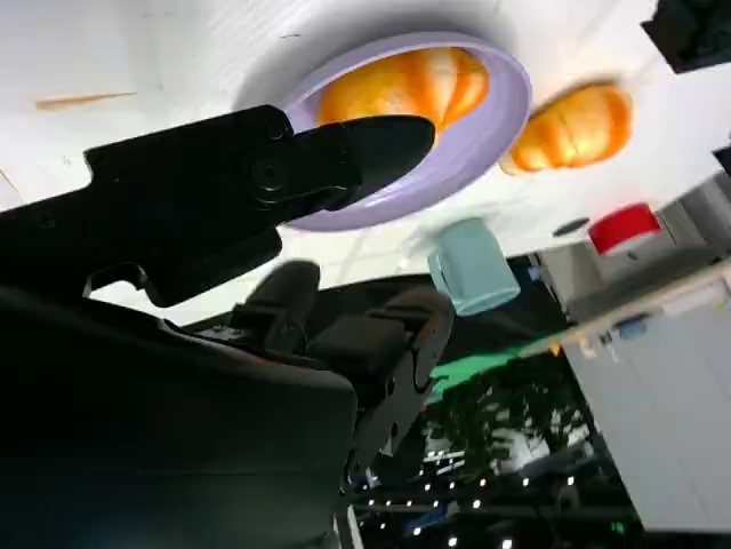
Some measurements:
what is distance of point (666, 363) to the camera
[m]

About 2.091 m.

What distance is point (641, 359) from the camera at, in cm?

About 219.4 cm.

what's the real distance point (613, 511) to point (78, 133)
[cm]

About 460.8 cm.

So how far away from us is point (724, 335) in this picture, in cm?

About 185.9 cm.

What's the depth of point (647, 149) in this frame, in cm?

About 48.0 cm.

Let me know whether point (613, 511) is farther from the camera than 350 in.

No.

